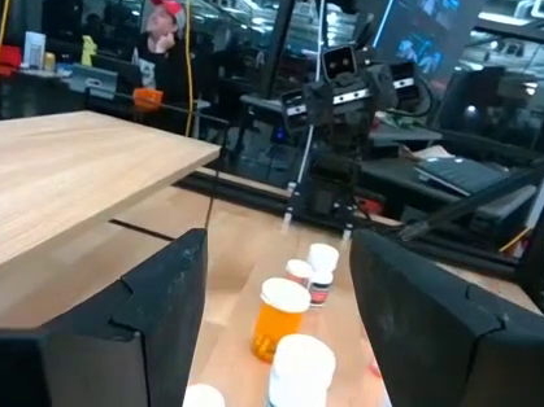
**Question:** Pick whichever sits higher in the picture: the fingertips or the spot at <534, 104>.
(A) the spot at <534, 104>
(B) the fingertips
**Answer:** A

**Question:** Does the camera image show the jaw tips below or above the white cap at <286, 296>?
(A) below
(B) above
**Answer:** B

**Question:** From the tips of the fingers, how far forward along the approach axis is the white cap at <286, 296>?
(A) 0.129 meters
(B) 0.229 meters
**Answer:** B

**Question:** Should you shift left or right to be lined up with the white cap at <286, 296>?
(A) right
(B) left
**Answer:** A

